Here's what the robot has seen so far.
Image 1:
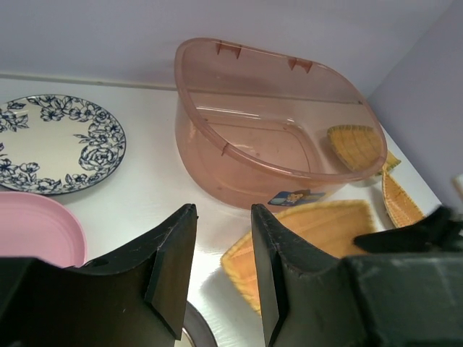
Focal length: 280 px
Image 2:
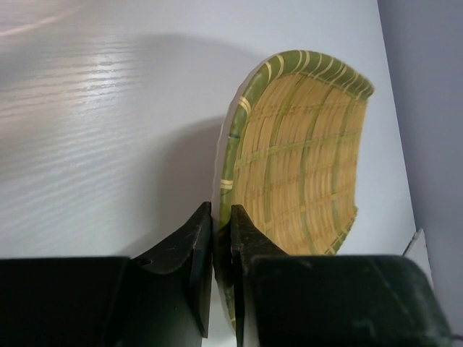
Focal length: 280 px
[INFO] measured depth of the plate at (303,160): 0.209 metres
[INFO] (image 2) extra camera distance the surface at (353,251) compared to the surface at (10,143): 0.202 metres
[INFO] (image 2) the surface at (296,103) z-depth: 0.187 metres
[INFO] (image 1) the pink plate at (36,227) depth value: 0.382 metres
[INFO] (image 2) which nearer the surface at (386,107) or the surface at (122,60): the surface at (122,60)
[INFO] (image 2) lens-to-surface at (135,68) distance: 0.156 metres
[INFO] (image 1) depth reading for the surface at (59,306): 0.041 metres
